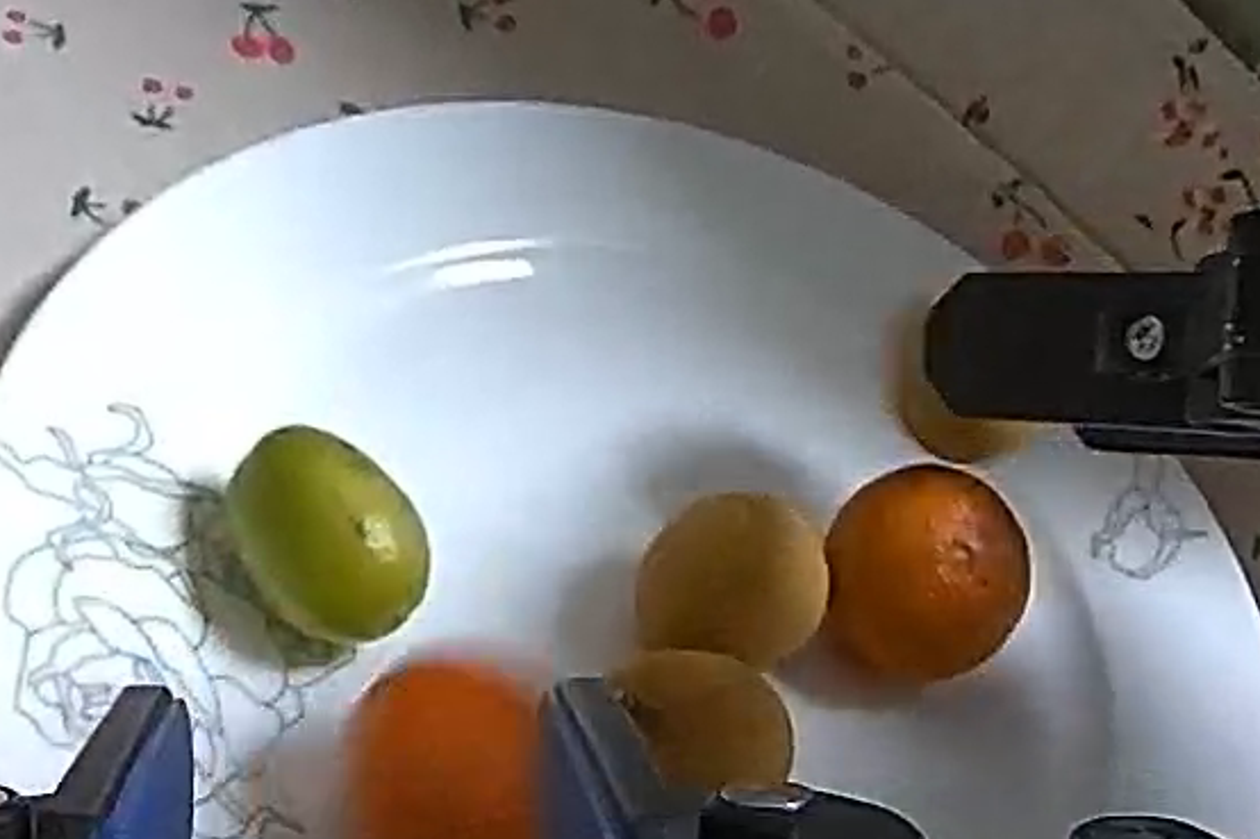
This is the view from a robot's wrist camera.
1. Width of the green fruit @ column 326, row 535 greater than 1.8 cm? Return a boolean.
true
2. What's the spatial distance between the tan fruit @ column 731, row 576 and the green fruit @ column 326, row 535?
about 5.5 cm
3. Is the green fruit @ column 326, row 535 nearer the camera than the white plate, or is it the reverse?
the green fruit
